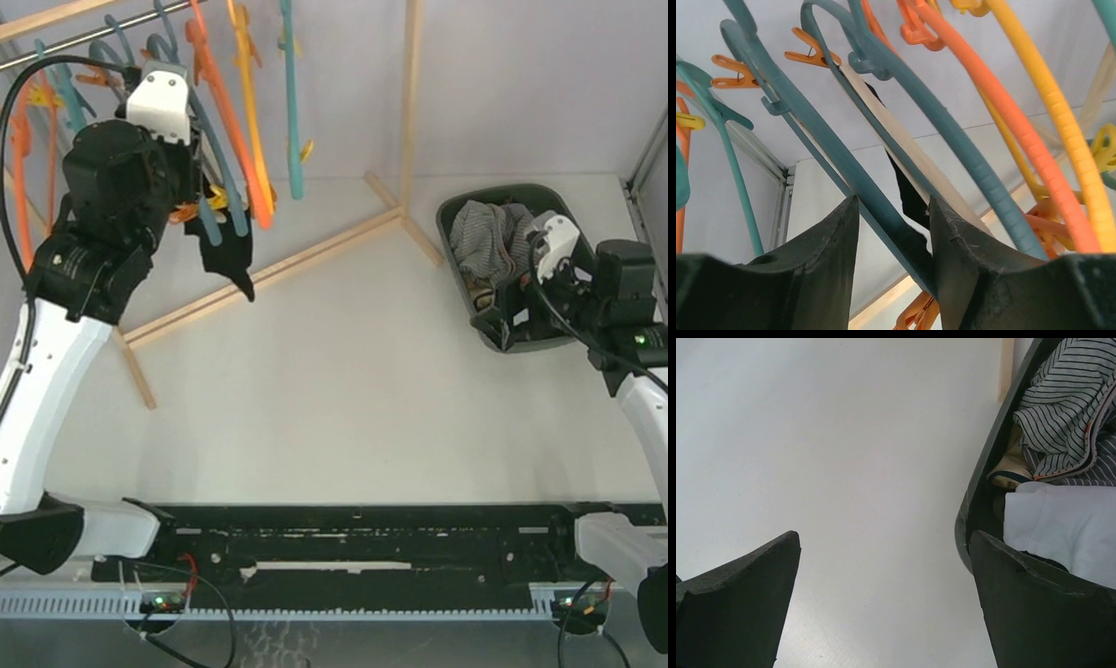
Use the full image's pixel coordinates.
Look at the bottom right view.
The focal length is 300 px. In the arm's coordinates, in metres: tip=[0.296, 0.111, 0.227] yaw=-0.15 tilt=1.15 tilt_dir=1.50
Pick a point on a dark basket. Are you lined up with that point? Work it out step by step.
Dark basket: at (983, 469)
Going straight down, the gripper lands at: (918, 560)
Gap right in the picture ≈ 0.075 m
Gap up in the picture ≈ 0.089 m
Picture right, in the arm's axes = (cos(yaw), sin(yaw)) = (cos(-0.15), sin(-0.15)) = (0.989, -0.149)
Picture up, in the arm's axes = (-sin(yaw), cos(yaw)) = (0.149, 0.989)
Move = gap right × picture right + gap up × picture up = 0.075 × (0.989, -0.149) + 0.089 × (0.149, 0.989) = (0.087, 0.077) m
Target = tip + move = (0.296, 0.111) + (0.087, 0.077) = (0.383, 0.188) m
Distance to move = √(0.087² + 0.077²) = 0.116 m
Lined up (within 0.02 m)? 0.116 ≥ 0.02, so no
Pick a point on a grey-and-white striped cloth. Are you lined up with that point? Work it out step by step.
Grey-and-white striped cloth: at (1089, 400)
Going straight down, the gripper lands at: (918, 560)
Gap right in the picture ≈ 0.174 m
Gap up in the picture ≈ 0.143 m
Picture right, in the arm's axes = (cos(yaw), sin(yaw)) = (cos(-0.15), sin(-0.15)) = (0.989, -0.149)
Picture up, in the arm's axes = (-sin(yaw), cos(yaw)) = (0.149, 0.989)
Move = gap right × picture right + gap up × picture up = 0.174 × (0.989, -0.149) + 0.143 × (0.149, 0.989) = (0.193, 0.116) m
Target = tip + move = (0.296, 0.111) + (0.193, 0.116) = (0.489, 0.227) m
Distance to move = √(0.193² + 0.116²) = 0.225 m
Lined up (within 0.02 m)? 0.225 ≥ 0.02, so no
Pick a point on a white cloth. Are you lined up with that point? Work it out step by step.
White cloth: at (1089, 530)
Going straight down, the gripper lands at: (918, 560)
Gap right in the picture ≈ 0.148 m
Gap up in the picture ≈ 0.016 m
Picture right, in the arm's axes = (cos(yaw), sin(yaw)) = (cos(-0.15), sin(-0.15)) = (0.989, -0.149)
Picture up, in the arm's axes = (-sin(yaw), cos(yaw)) = (0.149, 0.989)
Move = gap right × picture right + gap up × picture up = 0.148 × (0.989, -0.149) + 0.016 × (0.149, 0.989) = (0.149, -0.006) m
Target = tip + move = (0.296, 0.111) + (0.149, -0.006) = (0.445, 0.105) m
Distance to move = √(0.149² + (-0.006)²) = 0.149 m
Lined up (within 0.02 m)? 0.149 ≥ 0.02, so no
